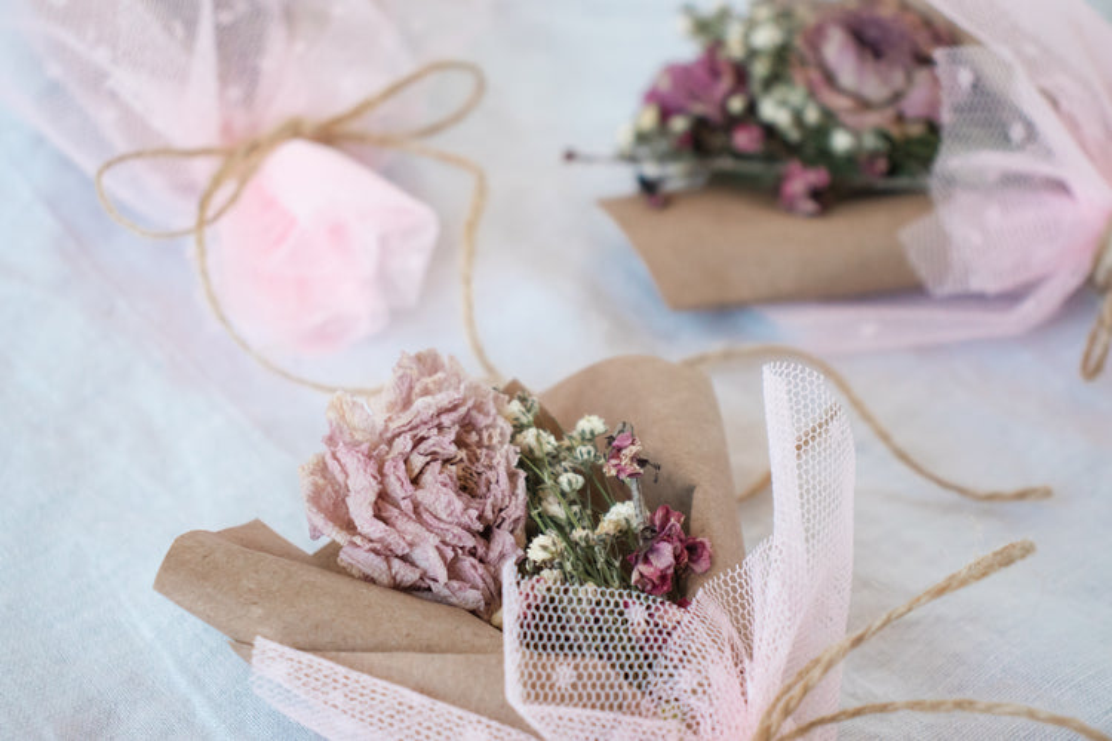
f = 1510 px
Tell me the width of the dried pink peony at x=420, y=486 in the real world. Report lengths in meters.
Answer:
0.055m
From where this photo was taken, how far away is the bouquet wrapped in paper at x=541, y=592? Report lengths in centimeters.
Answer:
31.7cm
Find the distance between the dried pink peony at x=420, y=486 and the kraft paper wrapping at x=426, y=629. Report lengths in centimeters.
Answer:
3.1cm
